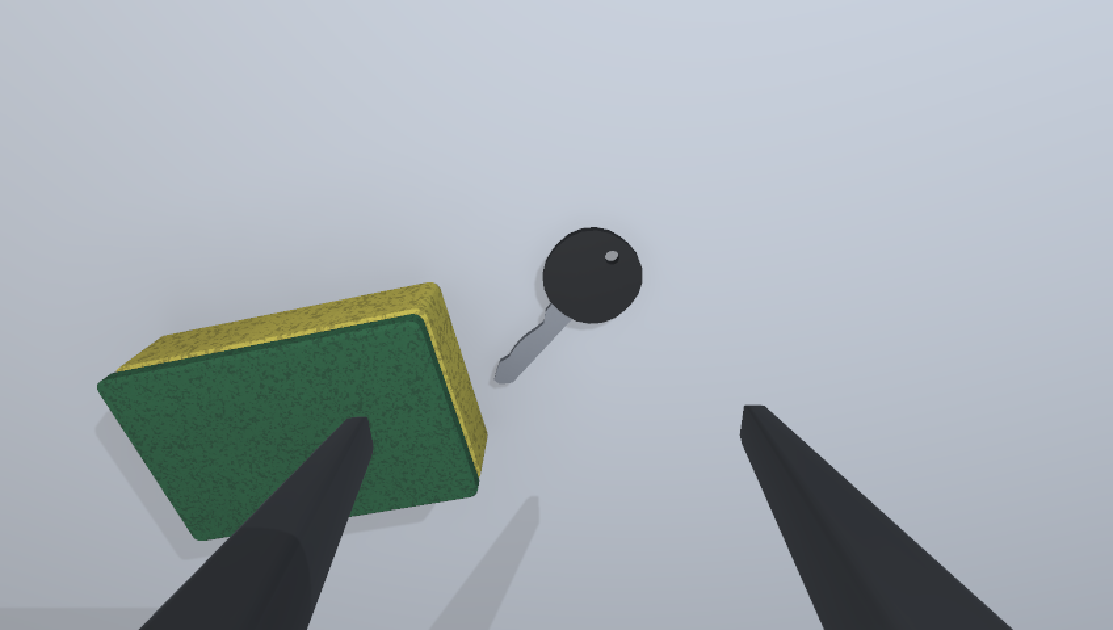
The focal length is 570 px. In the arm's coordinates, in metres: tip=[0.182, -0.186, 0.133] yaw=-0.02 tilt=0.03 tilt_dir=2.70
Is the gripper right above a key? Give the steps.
Key: pixel (578, 292)
Where the gripper would land: (557, 306)
Error right in the image: about 0.006 m
Error up in the image: about 0.005 m
Image right, in the arm's axes = (cos(yaw), sin(yaw)) = (cos(-0.02), sin(-0.02)) = (1.000, -0.020)
Image up, in the arm's axes = (-sin(yaw), cos(yaw)) = (0.020, 1.000)
Move = error right * image right + error up * image up = 0.006 * (1.000, -0.020) + 0.005 * (0.020, 1.000) = (0.006, 0.005) m
Target = tip + move = (0.182, -0.186) + (0.006, 0.005) = (0.188, -0.181) m
Length of the move = sqrt(0.006^2 + 0.005^2) = 0.008 m
Lined up (within 0.02 m)? 0.008 < 0.02, so yes
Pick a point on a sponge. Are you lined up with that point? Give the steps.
Sponge: pixel (292, 394)
Where the gripper would land: (557, 306)
Error right in the image: about -0.069 m
Error up in the image: about -0.011 m
Image right, in the arm's axes = (cos(yaw), sin(yaw)) = (cos(-0.02), sin(-0.02)) = (1.000, -0.020)
Image up, in the arm's axes = (-sin(yaw), cos(yaw)) = (0.020, 1.000)
Move = error right * image right + error up * image up = -0.069 * (1.000, -0.020) + (-0.011) * (0.020, 1.000) = (-0.069, -0.010) m
Target = tip + move = (0.182, -0.186) + (-0.069, -0.010) = (0.113, -0.196) m
Length of the move = sqrt((-0.069)^2 + (-0.010)^2) = 0.070 m
Lined up (within 0.02 m)? 0.070 >= 0.02, so no
